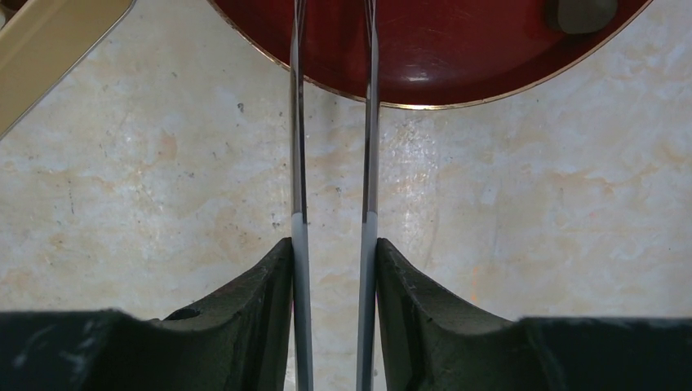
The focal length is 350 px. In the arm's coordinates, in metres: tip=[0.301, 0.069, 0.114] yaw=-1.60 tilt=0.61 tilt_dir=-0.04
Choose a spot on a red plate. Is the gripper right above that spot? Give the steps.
Red plate: pixel (469, 50)
Spot straight below the gripper: (337, 190)
Error right in the picture ~ 0.081 m
Error up in the picture ~ 0.090 m
Picture right, in the arm's axes = (cos(yaw), sin(yaw)) = (cos(-1.60), sin(-1.60)) = (-0.029, -1.000)
Picture up, in the arm's axes = (-sin(yaw), cos(yaw)) = (1.000, -0.029)
Move = error right * picture right + error up * picture up = 0.081 * (-0.029, -1.000) + 0.090 * (1.000, -0.029) = (0.088, -0.084) m
Target = tip + move = (0.301, 0.069) + (0.088, -0.084) = (0.389, -0.015) m
Length of the move = sqrt(0.088**2 + (-0.084)**2) = 0.122 m
Lined up (within 0.02 m)? 0.122 >= 0.02, so no
